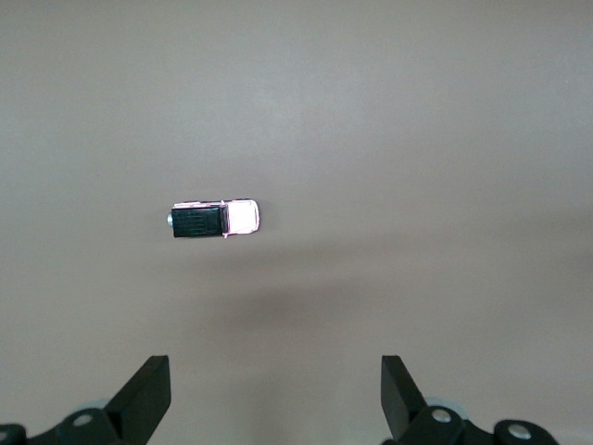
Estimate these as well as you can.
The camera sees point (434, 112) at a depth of 54.6 cm.
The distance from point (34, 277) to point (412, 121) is 64.0 cm.
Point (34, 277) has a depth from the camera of 56.4 cm.
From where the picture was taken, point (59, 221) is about 55.1 cm away.
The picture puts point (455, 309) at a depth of 60.0 cm.
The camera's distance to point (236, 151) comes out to 54.6 cm.
